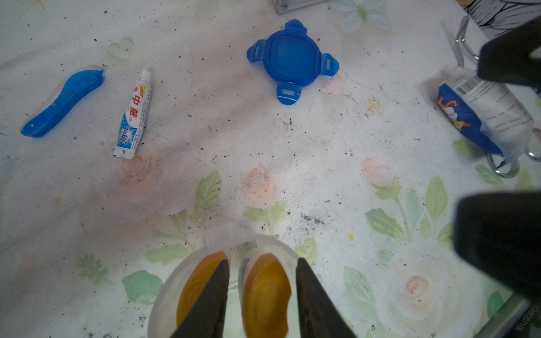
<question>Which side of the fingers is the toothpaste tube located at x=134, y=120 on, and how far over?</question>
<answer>Left 15.9 cm</answer>
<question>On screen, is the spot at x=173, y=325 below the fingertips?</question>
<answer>Yes</answer>
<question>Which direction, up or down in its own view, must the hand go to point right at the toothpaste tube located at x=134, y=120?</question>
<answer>Up</answer>
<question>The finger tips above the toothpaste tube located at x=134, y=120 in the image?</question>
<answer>No</answer>
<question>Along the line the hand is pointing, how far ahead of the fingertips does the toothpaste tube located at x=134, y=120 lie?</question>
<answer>16.7 cm</answer>
